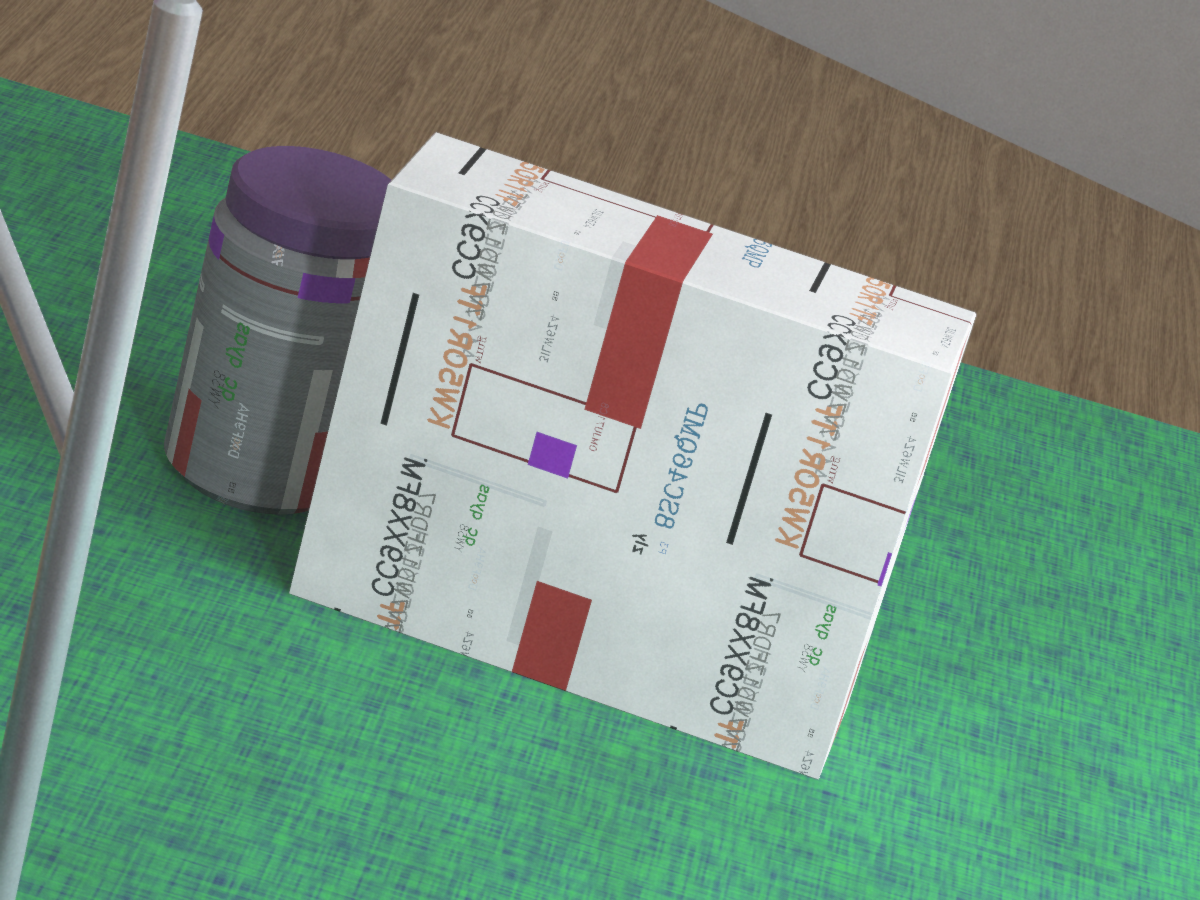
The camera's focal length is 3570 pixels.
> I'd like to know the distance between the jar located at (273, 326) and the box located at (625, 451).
They're about 0.15 m apart.
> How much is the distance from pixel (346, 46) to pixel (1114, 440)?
Best guess: 2.74 m.
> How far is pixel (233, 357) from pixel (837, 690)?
Roughly 0.25 m in a straight line.
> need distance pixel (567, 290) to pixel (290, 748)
I get 0.18 m.
